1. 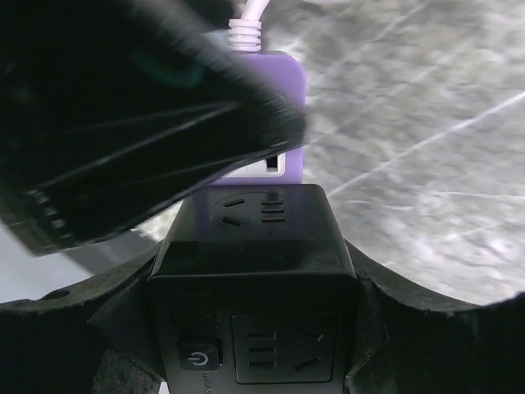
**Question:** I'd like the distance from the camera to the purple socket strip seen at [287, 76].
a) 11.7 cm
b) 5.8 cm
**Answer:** a) 11.7 cm

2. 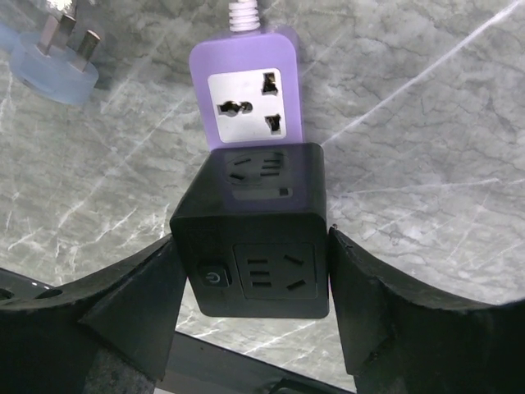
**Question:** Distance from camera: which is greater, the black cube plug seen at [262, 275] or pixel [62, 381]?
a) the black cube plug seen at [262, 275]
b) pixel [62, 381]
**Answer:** a) the black cube plug seen at [262, 275]

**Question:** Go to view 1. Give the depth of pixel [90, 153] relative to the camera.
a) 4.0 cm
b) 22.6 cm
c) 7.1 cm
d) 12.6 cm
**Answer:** c) 7.1 cm

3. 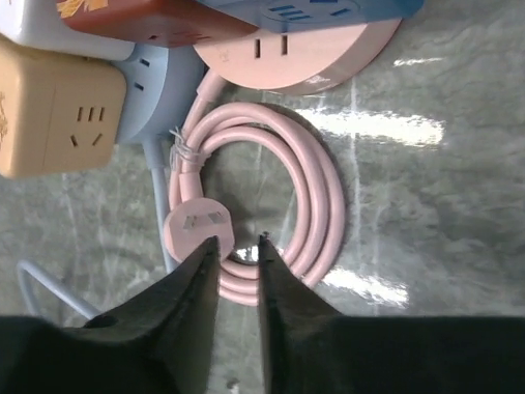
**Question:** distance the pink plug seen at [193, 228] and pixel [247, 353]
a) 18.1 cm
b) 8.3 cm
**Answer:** b) 8.3 cm

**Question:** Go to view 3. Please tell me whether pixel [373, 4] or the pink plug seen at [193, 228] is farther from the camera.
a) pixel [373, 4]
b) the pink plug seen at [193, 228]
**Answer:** b) the pink plug seen at [193, 228]

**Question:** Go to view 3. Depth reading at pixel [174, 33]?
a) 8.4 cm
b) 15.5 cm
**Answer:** b) 15.5 cm

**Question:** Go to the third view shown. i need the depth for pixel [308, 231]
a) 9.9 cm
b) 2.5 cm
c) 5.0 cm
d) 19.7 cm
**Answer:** d) 19.7 cm

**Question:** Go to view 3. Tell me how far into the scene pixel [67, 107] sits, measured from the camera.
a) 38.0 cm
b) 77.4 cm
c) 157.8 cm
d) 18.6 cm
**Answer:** d) 18.6 cm

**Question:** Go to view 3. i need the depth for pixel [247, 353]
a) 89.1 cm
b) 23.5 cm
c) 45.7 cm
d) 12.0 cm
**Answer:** b) 23.5 cm

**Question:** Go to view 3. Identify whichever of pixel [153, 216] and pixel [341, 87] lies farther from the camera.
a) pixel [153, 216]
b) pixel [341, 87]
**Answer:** a) pixel [153, 216]

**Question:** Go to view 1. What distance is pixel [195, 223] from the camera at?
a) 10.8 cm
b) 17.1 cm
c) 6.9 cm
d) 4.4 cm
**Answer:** a) 10.8 cm

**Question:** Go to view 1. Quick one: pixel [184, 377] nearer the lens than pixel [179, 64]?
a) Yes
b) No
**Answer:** b) No

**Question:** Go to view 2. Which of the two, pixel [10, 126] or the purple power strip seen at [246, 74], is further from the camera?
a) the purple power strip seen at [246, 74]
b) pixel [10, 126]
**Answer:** b) pixel [10, 126]

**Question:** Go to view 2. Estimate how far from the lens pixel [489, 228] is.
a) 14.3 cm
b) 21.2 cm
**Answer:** b) 21.2 cm

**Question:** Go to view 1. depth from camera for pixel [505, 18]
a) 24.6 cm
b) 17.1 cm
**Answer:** b) 17.1 cm

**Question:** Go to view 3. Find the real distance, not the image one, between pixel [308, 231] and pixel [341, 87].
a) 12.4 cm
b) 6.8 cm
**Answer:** b) 6.8 cm

